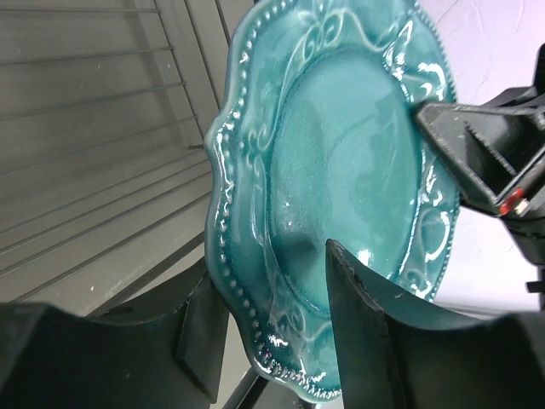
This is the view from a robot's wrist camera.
* **camera-nearest of the surface at x=234, y=259 and the surface at x=358, y=343:** the surface at x=358, y=343
* **the surface at x=244, y=214 camera depth:** 11 centimeters
* **viewer distance to the surface at x=7, y=229:** 21 centimeters
